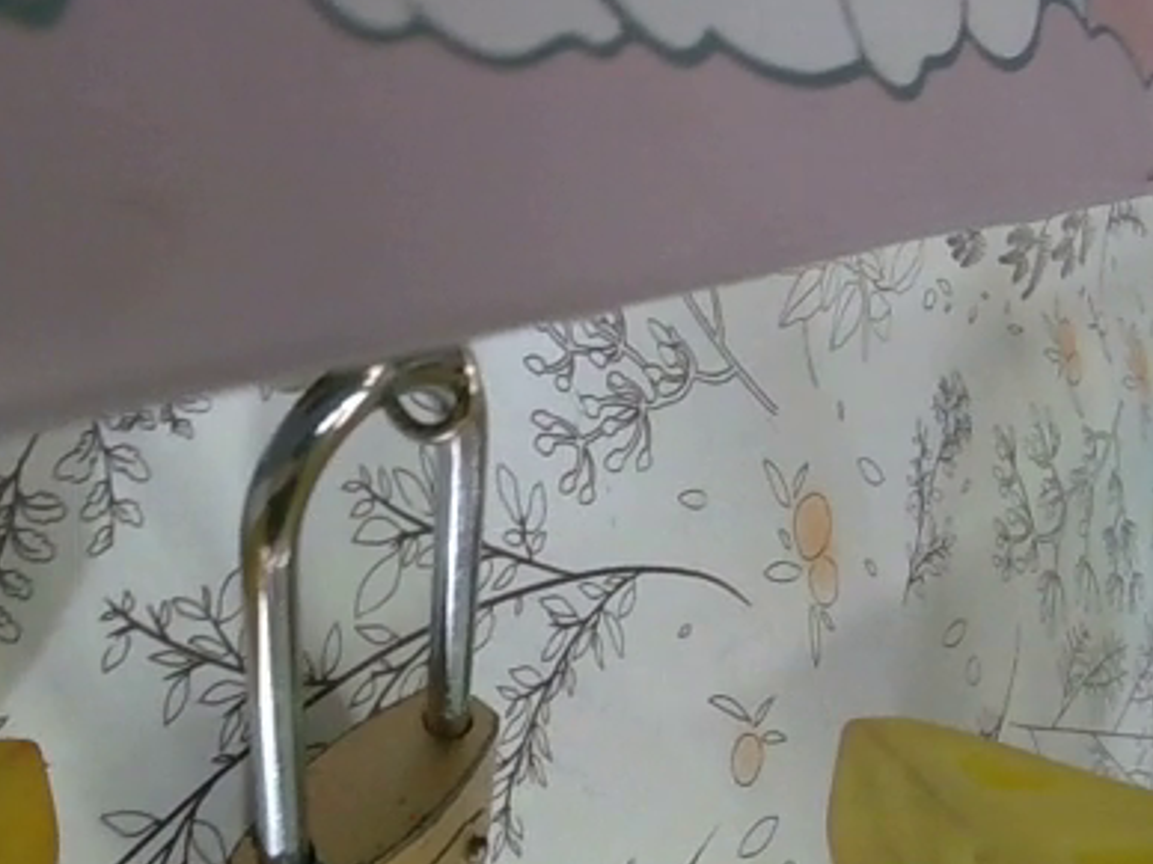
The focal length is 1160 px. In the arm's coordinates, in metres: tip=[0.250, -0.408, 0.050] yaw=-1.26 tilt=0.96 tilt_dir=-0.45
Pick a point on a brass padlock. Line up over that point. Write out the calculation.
Brass padlock: pixel (361, 859)
Going straight down, the gripper lands at: (317, 766)
Offset right in the image: about 0.001 m
Offset up in the image: about -0.008 m
Image right, in the arm's axes = (cos(yaw), sin(yaw)) = (cos(-1.26), sin(-1.26)) = (0.306, -0.952)
Image up, in the arm's axes = (-sin(yaw), cos(yaw)) = (0.952, 0.306)
Move = offset right * image right + offset up * image up = 0.001 * (0.306, -0.952) + (-0.008) * (0.952, 0.306) = (-0.007, -0.003) m
Target = tip + move = (0.250, -0.408) + (-0.007, -0.003) = (0.243, -0.411) m
Length of the move = sqrt((-0.007)^2 + (-0.003)^2) = 0.008 m
Lined up already (within 0.02 m)? 0.008 < 0.02, so yes
